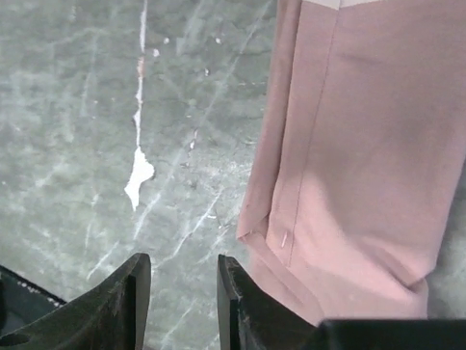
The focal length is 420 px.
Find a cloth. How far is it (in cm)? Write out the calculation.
Pixel: (386, 44)
Edges: (263, 126), (463, 161)
Size in the image = sqrt((463 - 263)^2 + (161 - 126)^2) = 203 px
Real size ≈ 8.1 cm
Depth = focal length * real size / size in the image = 420 * 8.1 / 203 = 16.8 cm
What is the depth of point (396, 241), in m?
0.17
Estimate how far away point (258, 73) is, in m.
0.19
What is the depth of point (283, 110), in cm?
18.8
